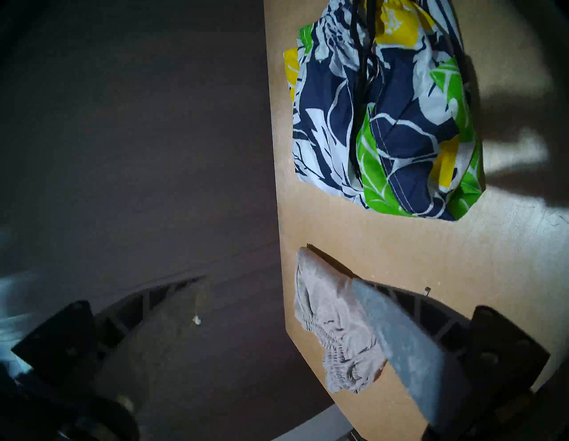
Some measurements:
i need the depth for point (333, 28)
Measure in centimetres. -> Roughly 18.4 cm from the viewpoint.
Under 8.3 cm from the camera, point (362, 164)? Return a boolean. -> false
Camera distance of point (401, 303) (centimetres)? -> Looks like 7.9 cm.
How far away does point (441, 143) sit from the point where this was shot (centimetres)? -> 16.2 cm.
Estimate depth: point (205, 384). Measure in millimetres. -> 1519 mm from the camera.
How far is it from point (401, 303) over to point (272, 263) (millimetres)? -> My estimate is 1263 mm.
